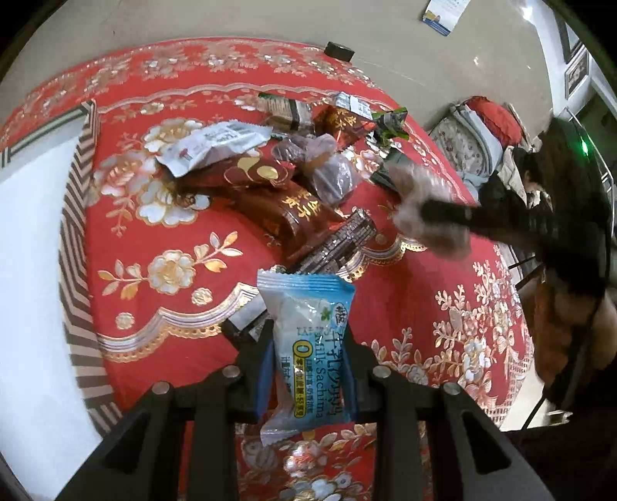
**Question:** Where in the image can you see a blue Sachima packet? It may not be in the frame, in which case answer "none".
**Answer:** (308, 339)

